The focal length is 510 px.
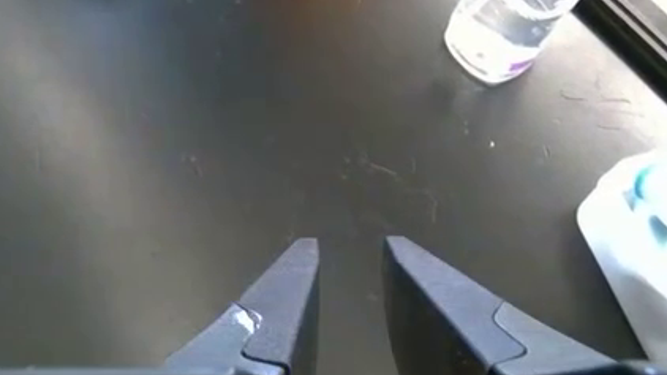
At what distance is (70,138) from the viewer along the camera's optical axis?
0.404 metres

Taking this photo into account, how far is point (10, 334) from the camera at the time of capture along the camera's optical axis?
34.4cm

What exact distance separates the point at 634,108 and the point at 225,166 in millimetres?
358

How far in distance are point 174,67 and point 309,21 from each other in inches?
5.03

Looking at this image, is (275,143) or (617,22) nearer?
(275,143)

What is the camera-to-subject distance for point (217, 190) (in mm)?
397

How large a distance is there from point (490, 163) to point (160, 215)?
26.5 centimetres

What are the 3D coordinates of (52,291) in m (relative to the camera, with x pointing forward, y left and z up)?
(0.358, 0.199, -0.074)

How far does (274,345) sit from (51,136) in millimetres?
409

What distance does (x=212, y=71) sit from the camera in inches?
17.23

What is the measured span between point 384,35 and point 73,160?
28.6cm

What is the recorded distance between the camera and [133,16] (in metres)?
0.454

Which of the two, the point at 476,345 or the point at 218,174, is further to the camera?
the point at 218,174

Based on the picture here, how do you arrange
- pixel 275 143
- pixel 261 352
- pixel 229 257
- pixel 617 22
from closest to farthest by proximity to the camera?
1. pixel 261 352
2. pixel 229 257
3. pixel 275 143
4. pixel 617 22

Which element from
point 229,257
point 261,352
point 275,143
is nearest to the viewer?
point 261,352

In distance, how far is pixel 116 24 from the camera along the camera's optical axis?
0.449 metres

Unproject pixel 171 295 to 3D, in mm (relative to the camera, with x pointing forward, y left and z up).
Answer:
(364, 116, -76)

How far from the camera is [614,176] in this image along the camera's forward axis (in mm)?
369

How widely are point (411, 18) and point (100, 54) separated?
0.281 metres

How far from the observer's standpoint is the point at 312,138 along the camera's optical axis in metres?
0.421

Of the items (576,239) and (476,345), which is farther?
(576,239)

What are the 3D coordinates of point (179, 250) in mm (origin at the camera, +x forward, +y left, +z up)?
(377, 114, -46)

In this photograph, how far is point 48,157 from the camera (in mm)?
396
